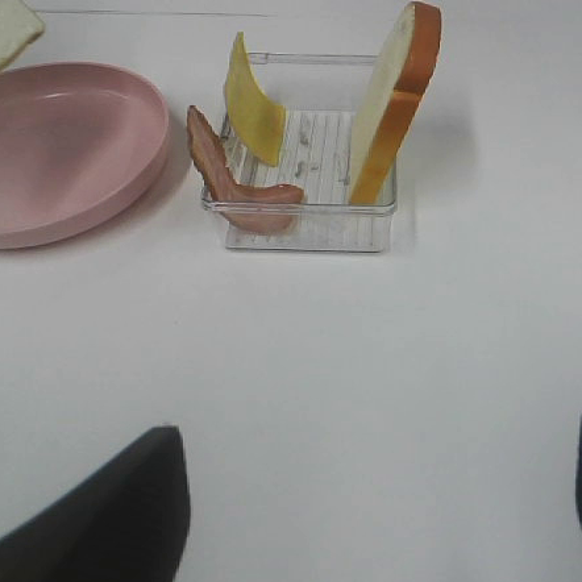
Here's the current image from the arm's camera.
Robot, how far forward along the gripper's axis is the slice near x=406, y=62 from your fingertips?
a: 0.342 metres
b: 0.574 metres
a
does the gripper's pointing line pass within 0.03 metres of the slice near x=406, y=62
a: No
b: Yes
a
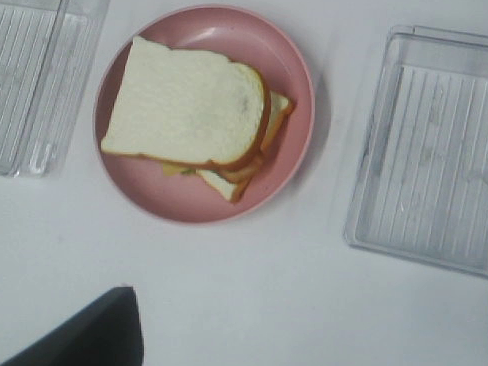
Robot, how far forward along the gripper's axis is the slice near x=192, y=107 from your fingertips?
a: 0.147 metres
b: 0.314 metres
b
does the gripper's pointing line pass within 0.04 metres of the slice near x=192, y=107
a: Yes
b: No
b
